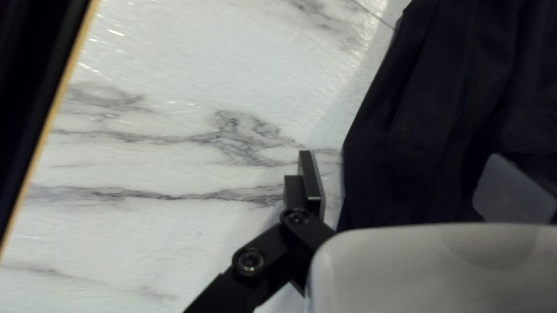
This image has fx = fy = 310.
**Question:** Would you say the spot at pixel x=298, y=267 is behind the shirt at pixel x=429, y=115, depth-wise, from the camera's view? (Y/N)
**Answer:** N

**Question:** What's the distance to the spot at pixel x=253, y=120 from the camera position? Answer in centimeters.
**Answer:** 20.5 centimeters

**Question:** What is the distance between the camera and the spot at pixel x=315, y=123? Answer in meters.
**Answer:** 0.213 meters

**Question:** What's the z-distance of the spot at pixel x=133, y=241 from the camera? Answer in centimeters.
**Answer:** 22.2 centimeters

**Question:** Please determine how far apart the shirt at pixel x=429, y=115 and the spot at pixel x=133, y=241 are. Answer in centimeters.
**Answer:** 22.5 centimeters

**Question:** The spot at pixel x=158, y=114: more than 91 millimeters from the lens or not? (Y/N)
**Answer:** Y

